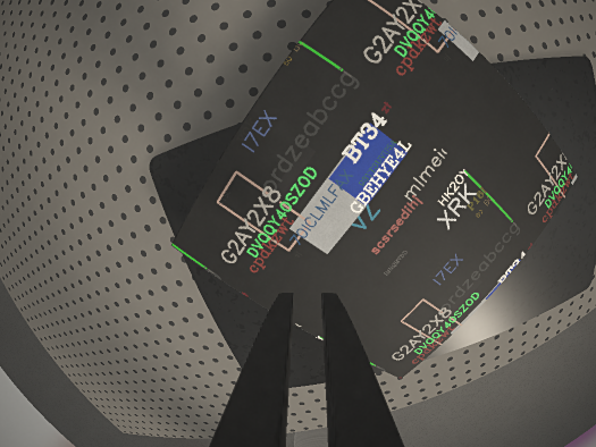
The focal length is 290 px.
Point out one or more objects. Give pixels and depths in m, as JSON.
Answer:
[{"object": "box", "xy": [379, 178], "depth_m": 0.131}]

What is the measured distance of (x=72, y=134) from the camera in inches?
6.29

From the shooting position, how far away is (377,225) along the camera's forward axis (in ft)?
0.454

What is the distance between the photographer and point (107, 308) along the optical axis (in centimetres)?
20.8

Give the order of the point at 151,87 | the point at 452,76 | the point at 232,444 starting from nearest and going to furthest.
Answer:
1. the point at 232,444
2. the point at 452,76
3. the point at 151,87

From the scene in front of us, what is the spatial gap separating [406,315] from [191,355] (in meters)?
0.171

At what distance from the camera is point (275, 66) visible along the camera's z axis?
0.141 metres

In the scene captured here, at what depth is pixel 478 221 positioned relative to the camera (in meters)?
0.134

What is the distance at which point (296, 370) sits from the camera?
0.209m

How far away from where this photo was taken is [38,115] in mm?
156

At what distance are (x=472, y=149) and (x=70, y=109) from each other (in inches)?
9.95

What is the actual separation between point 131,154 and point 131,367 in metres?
0.205

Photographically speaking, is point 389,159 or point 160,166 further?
point 160,166

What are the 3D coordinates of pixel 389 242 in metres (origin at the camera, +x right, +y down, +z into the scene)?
(0.046, 0.010, 0.141)

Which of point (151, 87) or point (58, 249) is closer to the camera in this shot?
point (151, 87)

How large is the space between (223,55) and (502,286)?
0.780 ft

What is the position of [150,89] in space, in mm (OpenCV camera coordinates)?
(-89, -79, 148)

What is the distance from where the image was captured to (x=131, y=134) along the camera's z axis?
0.518ft
